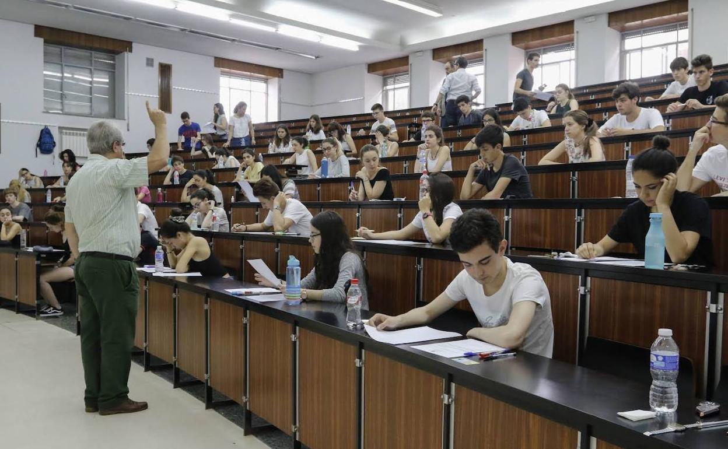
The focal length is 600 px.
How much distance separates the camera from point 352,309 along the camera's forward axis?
7.78ft

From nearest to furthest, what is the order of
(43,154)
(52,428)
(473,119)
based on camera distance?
(52,428)
(473,119)
(43,154)

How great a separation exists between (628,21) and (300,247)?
31.9 ft

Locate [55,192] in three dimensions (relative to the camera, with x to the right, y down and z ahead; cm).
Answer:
(-487, -50, 941)

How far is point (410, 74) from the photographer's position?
15102 millimetres

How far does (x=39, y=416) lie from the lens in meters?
3.34

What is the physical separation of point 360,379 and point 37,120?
1285cm

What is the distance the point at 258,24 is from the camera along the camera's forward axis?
1254cm

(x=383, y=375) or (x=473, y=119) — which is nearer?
(x=383, y=375)

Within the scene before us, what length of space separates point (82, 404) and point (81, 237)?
1.07m

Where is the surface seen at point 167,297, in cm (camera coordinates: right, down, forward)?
(-131, 48, 397)

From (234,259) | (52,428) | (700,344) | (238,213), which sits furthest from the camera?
(238,213)

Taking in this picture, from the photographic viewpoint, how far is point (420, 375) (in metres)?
1.93

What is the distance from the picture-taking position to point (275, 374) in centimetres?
281

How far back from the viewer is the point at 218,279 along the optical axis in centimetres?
390

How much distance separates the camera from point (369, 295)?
11.0 feet

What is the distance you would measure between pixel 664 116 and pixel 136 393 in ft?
15.9

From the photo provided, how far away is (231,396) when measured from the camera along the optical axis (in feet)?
10.6

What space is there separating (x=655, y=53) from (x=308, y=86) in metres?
9.89

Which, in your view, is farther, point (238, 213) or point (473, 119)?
point (473, 119)

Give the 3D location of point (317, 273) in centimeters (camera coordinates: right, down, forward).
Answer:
(-25, 26, 320)

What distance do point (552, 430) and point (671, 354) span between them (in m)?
0.34

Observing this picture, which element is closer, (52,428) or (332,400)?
(332,400)
